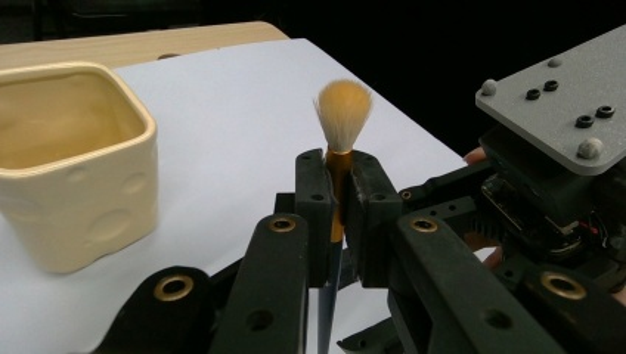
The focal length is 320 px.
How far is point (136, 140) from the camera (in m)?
0.175
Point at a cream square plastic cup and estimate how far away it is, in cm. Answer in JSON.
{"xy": [78, 192], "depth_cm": 16.8}
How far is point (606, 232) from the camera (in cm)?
12.4
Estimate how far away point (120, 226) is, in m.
0.214
